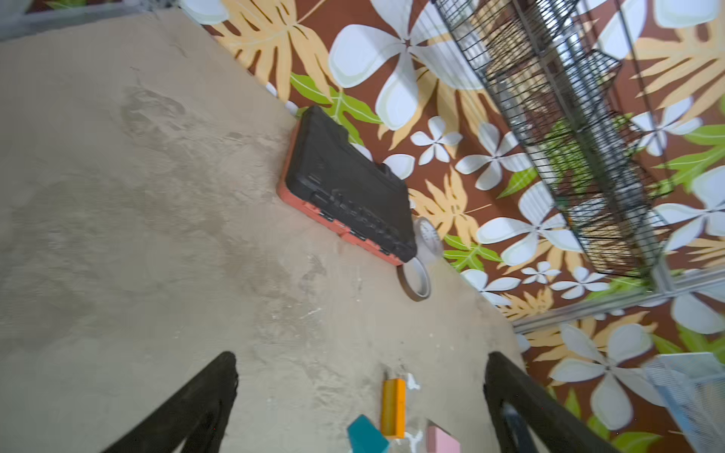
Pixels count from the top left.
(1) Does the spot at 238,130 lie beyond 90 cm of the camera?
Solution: No
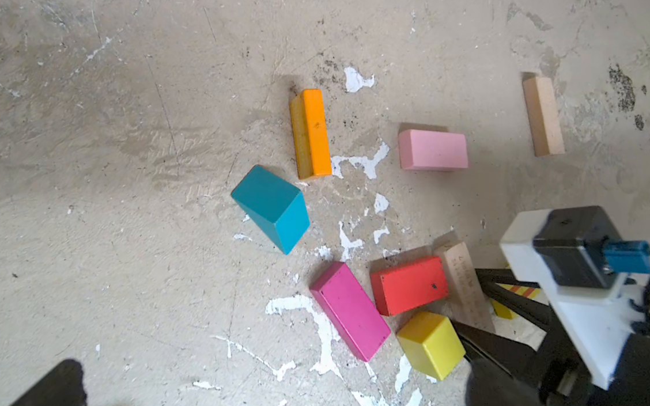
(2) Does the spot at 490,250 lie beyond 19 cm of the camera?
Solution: Yes
